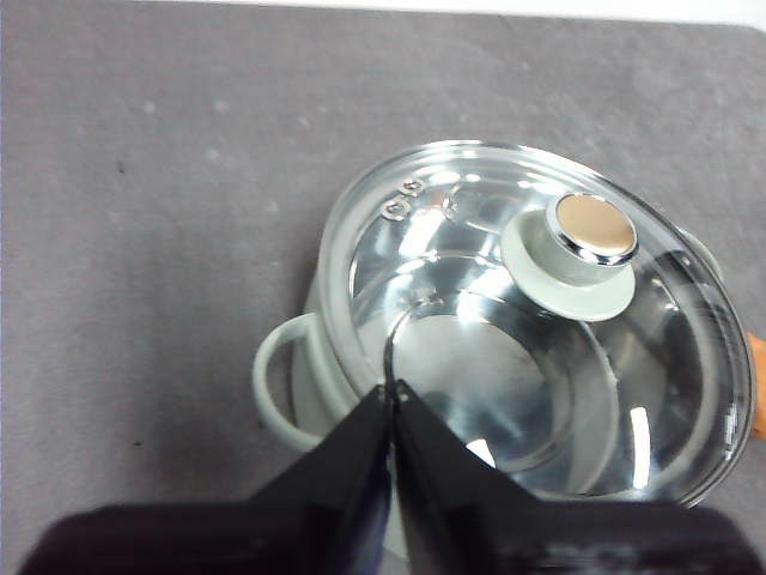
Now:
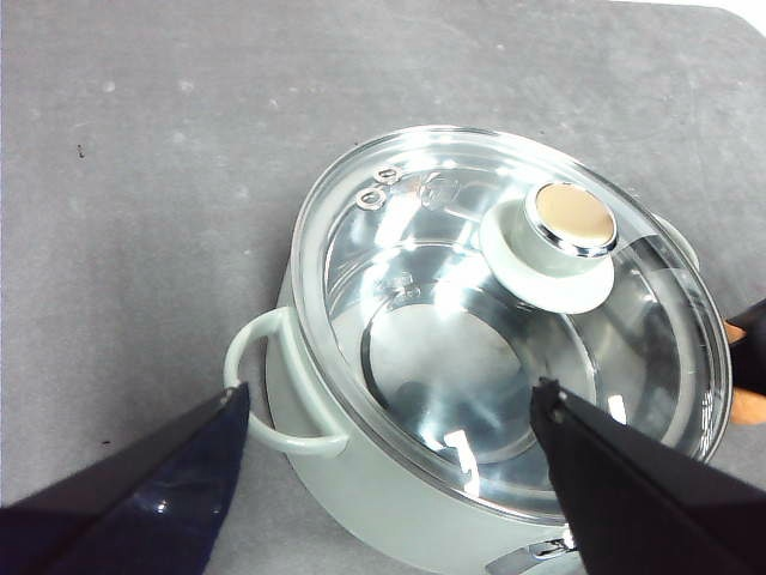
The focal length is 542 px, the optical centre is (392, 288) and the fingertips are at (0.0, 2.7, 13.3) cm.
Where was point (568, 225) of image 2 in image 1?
[588, 234]
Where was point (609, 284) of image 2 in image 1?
[630, 292]
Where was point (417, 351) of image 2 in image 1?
[439, 360]
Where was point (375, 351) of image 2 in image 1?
[397, 360]
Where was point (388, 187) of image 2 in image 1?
[413, 199]
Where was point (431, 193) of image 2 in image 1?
[454, 205]
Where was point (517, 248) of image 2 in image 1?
[538, 257]
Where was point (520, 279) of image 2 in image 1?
[540, 288]
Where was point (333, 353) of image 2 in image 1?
[357, 357]
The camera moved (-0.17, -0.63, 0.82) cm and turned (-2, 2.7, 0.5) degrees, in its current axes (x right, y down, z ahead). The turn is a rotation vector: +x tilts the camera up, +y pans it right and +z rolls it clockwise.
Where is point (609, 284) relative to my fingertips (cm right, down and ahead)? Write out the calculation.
In image 1: (630, 292)
Lens distortion: small
Without the rotation = (630, 292) rotated by (2, -2.7, -0.5) degrees = (600, 271)
Shift in y = 271 - 284 = -13 px
Pixels from centre = 271 - 288 = -17 px
Depth = (focal length * move down - pixels from centre * move ahead) / shift = (542 * (-0.63) - (-17) * 0.82) / (-13) = (-341.46 - (-13.94)) / (-13) = -327.52 / (-13) = 25.2 cm
Right of the camera = (x - centre x) * depth / focal length = (609 - 392) * 25.2 / 542 = 10.1 cm
Down from the camera = (y - centre y) * depth / focal length = (284 - 288) * 25.2 / 542 = -0.2 cm
From the fingertips = (right, down, depth) - fingertips = (10.1, -0.2, 25.2) - (0.0, 2.7, 13.3) = (10.1, -2.9, 11.9) cm
Is that point where the fingertips would close? no
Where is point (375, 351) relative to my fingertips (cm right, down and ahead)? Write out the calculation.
In image 1: (397, 360)
Lens distortion: small
Without the rotation = (397, 360) rotated by (2, -2.7, -0.5) degrees = (372, 341)
Shift in y = 341 - 351 = -10 px
Pixels from centre = 341 - 288 = 53 px
Depth = (focal length * move down - pixels from centre * move ahead) / shift = (542 * (-0.63) - 53 * 0.82) / (-10) = (-341.46 - 43.46) / (-10) = -384.92 / (-10) = 38.5 cm
Right of the camera = (x - centre x) * depth / focal length = (375 - 392) * 38.5 / 542 = -1.2 cm
Down from the camera = (y - centre y) * depth / focal length = (351 - 288) * 38.5 / 542 = 4.5 cm
From the fingertips = (right, down, depth) - fingertips = (-1.2, 4.5, 38.5) - (0.0, 2.7, 13.3) = (-1.2, 1.8, 25.2) cm
Is that point where the fingertips would close? no
